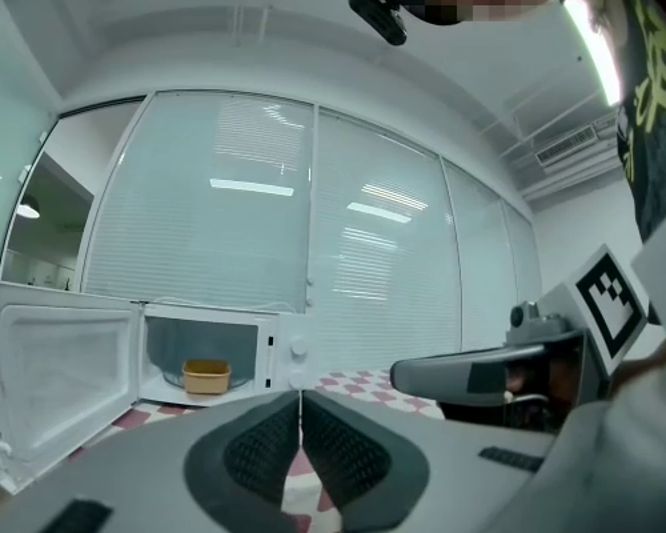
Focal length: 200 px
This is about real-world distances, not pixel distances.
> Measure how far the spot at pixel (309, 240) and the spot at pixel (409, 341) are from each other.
It comes to 76.7 centimetres.
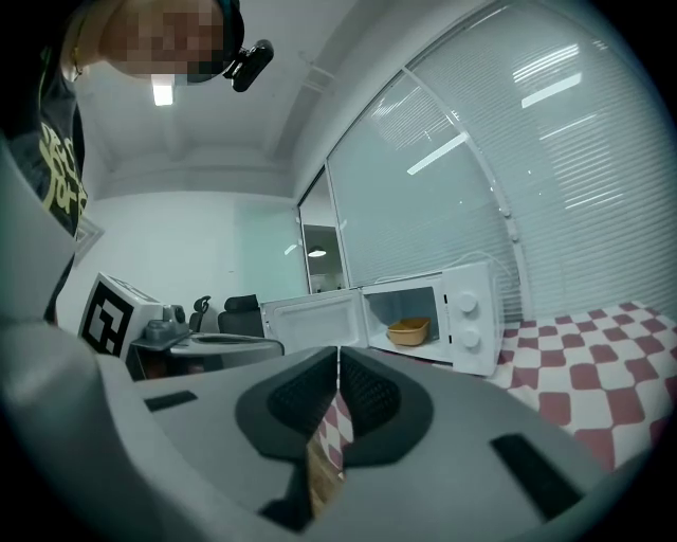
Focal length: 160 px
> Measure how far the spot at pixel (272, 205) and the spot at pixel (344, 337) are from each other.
It comes to 211.5 centimetres.
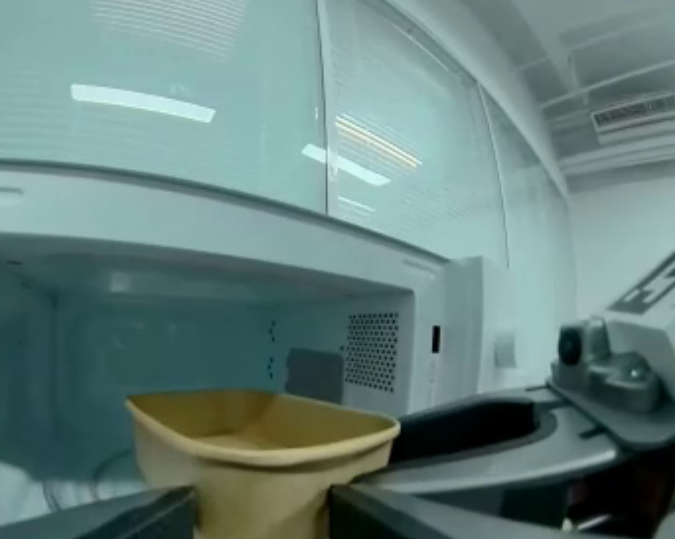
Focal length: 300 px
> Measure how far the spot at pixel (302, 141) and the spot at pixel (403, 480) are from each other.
It comes to 72.5 centimetres.
